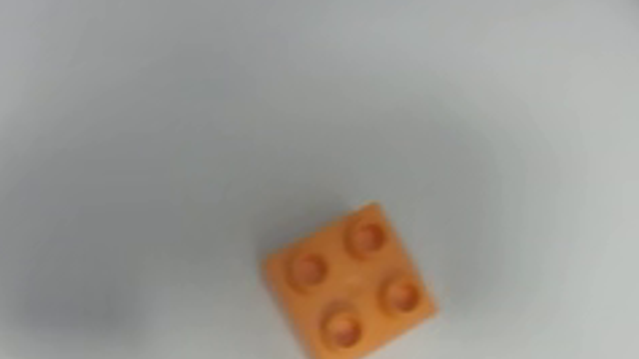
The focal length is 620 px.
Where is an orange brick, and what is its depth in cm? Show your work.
Position in the image: (354, 290)
Opposite edges: (289, 321), (408, 252)
Size in the image = sqrt((408 - 289)^2 + (321 - 252)^2) = 138 px
Actual size: about 3.3 cm
Distance from the camera = focal length * actual size / size in the image = 620 * 3.3 / 138 = 14.8 cm
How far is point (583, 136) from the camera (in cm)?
18.5
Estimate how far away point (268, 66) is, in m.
0.174
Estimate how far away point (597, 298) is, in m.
0.175
